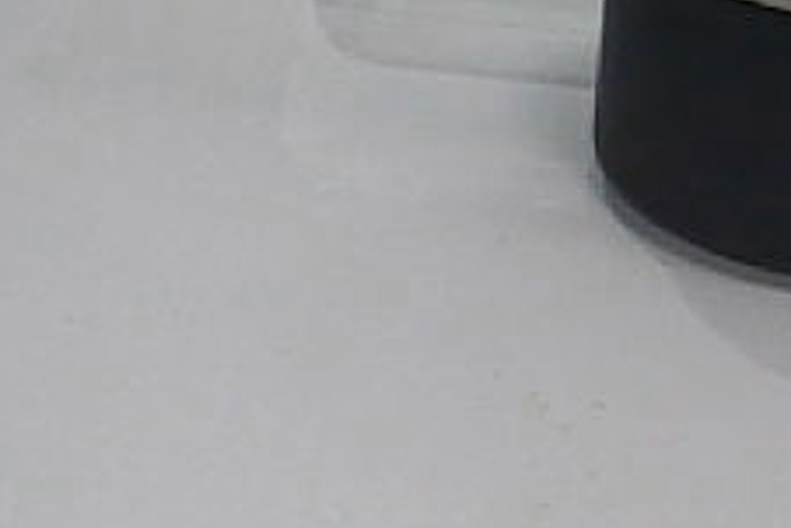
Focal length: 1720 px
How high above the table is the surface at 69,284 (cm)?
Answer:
0 centimeters
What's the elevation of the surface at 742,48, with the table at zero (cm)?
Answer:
7 centimeters
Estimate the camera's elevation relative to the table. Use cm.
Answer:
25 centimeters
